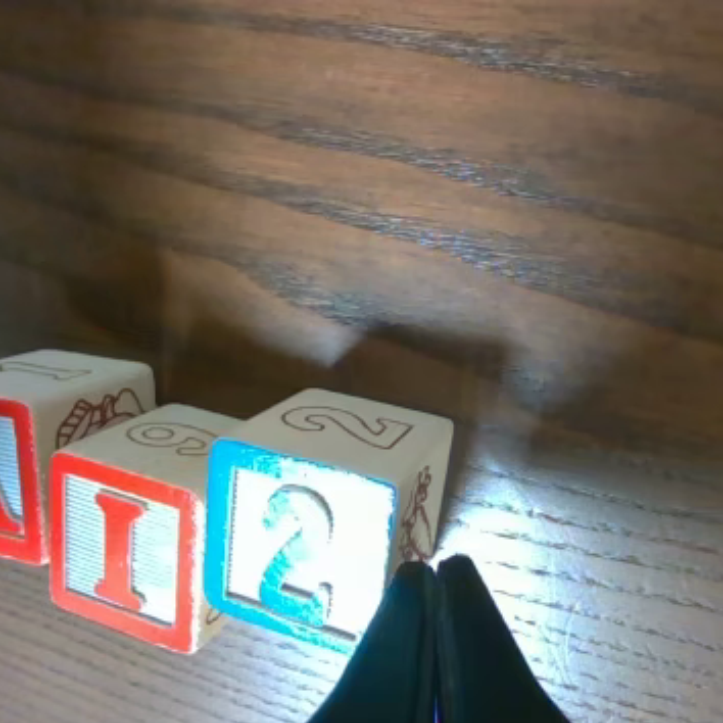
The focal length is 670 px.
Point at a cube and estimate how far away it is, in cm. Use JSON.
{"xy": [325, 468], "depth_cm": 9.2}
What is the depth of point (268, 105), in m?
0.116
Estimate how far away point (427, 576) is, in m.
0.087
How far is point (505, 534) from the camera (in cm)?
12.0
